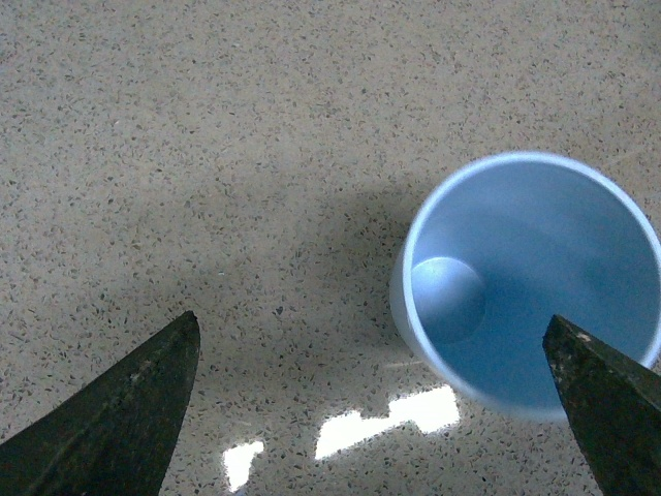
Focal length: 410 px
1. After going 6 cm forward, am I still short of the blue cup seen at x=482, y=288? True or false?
True
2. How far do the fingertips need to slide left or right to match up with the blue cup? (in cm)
It's 7.5 cm to the right.
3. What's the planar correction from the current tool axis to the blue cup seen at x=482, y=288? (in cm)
It's 7.5 cm to the right and 5.9 cm down in the gripper's frame.
